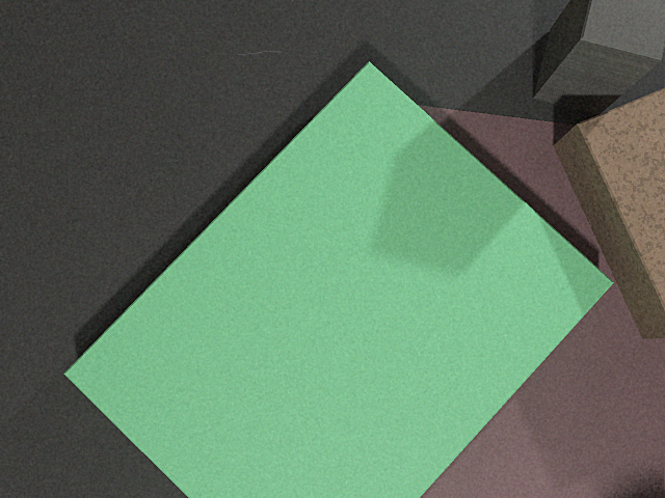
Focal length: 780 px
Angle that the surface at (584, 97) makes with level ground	90°
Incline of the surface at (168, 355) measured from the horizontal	0°
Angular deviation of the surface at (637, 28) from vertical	90°
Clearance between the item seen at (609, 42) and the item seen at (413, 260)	4.6 centimeters
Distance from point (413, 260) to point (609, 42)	11.7 centimeters
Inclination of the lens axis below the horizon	83°
